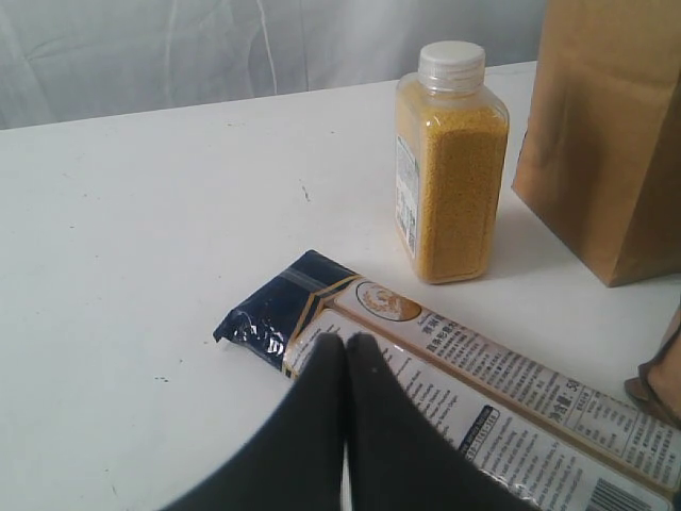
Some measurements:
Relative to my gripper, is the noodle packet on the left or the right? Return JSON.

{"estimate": "right"}

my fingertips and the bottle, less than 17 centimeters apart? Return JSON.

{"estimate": false}

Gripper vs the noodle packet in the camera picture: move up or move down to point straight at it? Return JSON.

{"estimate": "down"}

